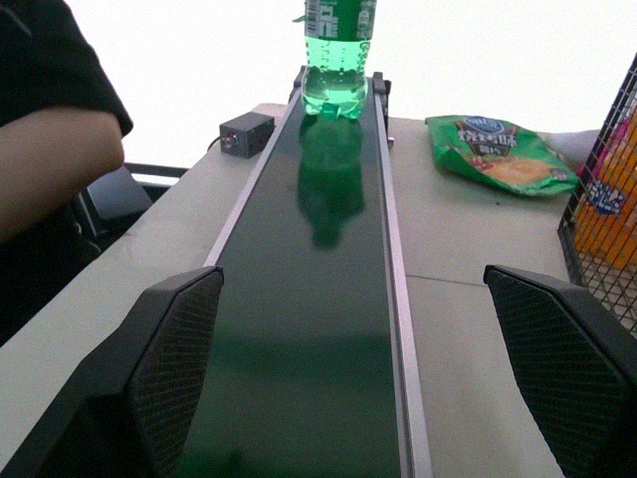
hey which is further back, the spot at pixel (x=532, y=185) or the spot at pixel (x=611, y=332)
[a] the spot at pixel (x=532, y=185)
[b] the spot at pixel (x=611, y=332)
a

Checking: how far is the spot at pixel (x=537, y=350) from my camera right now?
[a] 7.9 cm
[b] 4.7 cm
a

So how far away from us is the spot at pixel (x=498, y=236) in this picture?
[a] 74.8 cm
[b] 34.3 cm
b

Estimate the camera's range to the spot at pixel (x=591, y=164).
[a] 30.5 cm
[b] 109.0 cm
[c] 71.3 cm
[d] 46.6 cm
a

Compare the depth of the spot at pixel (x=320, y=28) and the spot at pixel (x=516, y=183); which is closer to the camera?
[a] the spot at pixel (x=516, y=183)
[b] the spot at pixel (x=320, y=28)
b

